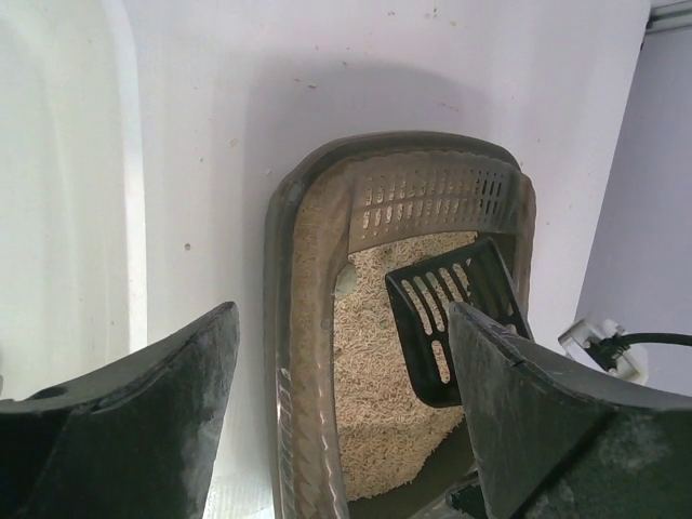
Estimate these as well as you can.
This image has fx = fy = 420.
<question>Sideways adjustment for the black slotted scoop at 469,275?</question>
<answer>Roughly 3.8 inches right.</answer>
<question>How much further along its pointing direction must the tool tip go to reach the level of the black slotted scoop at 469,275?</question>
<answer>Approx. 4.7 inches.</answer>
